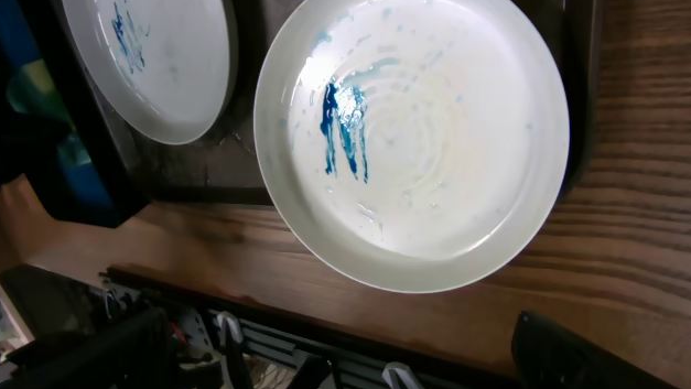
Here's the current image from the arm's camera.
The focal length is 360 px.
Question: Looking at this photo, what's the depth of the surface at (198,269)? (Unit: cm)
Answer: 41.6 centimetres.

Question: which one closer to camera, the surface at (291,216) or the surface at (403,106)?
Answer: The surface at (403,106), by the look of it.

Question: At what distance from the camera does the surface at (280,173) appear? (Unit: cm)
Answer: Looks like 25.6 centimetres.

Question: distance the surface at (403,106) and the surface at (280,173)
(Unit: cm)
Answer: My estimate is 10.0 centimetres.

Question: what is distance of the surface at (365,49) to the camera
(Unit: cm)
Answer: The depth is 20.7 centimetres.

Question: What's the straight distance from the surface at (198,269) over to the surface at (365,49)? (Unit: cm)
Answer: They're about 32.7 centimetres apart.

